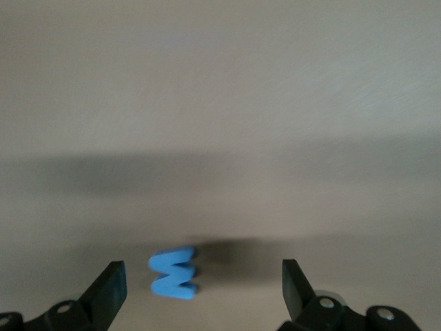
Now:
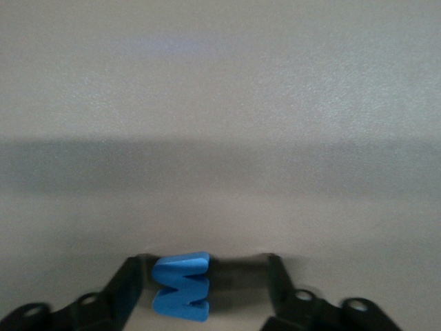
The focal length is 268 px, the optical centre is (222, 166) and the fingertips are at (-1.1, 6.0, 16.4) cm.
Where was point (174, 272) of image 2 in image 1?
[165, 261]
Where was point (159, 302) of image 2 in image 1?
[154, 285]
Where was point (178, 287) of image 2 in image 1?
[169, 273]
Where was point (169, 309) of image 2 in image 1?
[163, 290]
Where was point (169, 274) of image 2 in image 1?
[160, 263]
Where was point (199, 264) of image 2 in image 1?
[184, 254]
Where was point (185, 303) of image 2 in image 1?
[176, 285]
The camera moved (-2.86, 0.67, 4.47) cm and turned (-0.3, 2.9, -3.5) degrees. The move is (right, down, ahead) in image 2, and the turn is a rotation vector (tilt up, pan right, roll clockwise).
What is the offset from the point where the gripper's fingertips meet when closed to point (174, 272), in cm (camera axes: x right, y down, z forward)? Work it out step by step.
In image 1: (165, 261)
Lens distortion: small
Without the rotation = (165, 261) rotated by (0.3, -2.9, 3.5) degrees = (145, 257)
Shift in x = 145 − 174 = -29 px
Pixels from centre = 145 − 222 = -77 px
Depth = (focal length × move right − pixels from centre × move ahead) ÷ shift = (268 × (-2.86) − (-77) × 4.47) ÷ (-29) = (-766.48 − (-344.19)) ÷ (-29) = -422.29 ÷ (-29) = 14.6 cm
Right of the camera = (x − centre x) × depth ÷ focal length = (174 − 222) × 14.6 ÷ 268 = -2.6 cm
Down from the camera = (y − centre y) × depth ÷ focal length = (272 − 166) × 14.6 ÷ 268 = 5.8 cm
Offset = (right, down, depth) − fingertips = (-2.6, 5.8, 14.6) − (-1.1, 6.0, 16.4) = (-1.5, -0.2, -1.8) cm
Between the fingers? yes
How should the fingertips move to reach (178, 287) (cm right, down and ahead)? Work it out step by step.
In image 1: (169, 273)
Lens distortion: small
Without the rotation = (169, 273) rotated by (0.3, -2.9, 3.5) degrees = (148, 269)
Shift in x = 148 − 178 = -30 px
Pixels from centre = 148 − 222 = -74 px
Depth = (focal length × move right − pixels from centre × move ahead) ÷ shift = (268 × (-2.86) − (-74) × 4.47) ÷ (-30) = (-766.48 − (-330.78)) ÷ (-30) = -435.7 ÷ (-30) = 14.5 cm
Right of the camera = (x − centre x) × depth ÷ focal length = (178 − 222) × 14.5 ÷ 268 = -2.4 cm
Down from the camera = (y − centre y) × depth ÷ focal length = (287 − 166) × 14.5 ÷ 268 = 6.5 cm
Offset = (right, down, depth) − fingertips = (-2.4, 6.5, 14.5) − (-1.1, 6.0, 16.4) = (-1.3, 0.5, -1.9) cm
Between the fingers? yes
